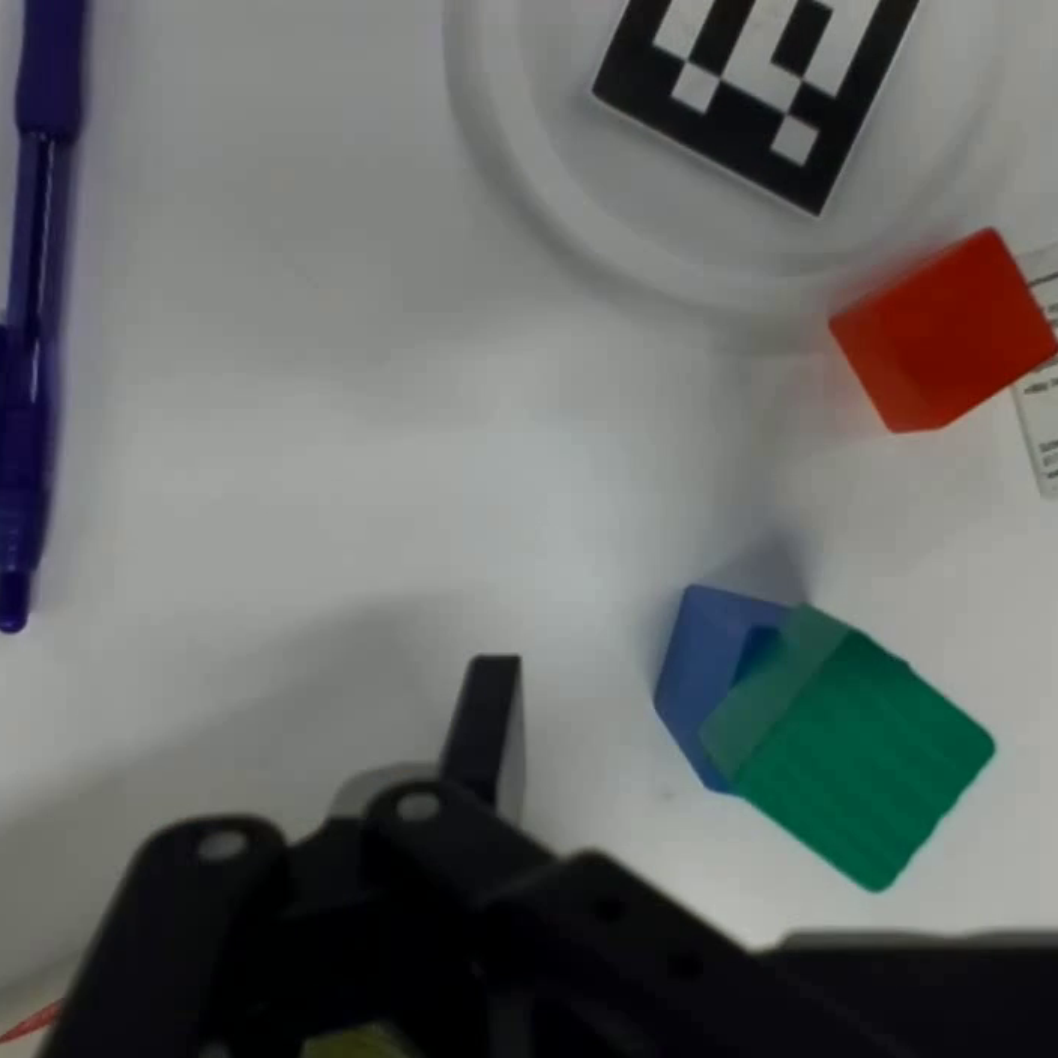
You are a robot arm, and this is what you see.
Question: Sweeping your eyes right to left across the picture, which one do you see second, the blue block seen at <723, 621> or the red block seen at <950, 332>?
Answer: The blue block

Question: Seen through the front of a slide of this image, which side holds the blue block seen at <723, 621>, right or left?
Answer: Right

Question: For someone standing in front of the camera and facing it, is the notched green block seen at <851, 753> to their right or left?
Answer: Left

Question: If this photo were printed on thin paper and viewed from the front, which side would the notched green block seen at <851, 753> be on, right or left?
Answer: Right

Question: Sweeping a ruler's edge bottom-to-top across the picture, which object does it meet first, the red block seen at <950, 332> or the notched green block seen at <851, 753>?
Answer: The notched green block

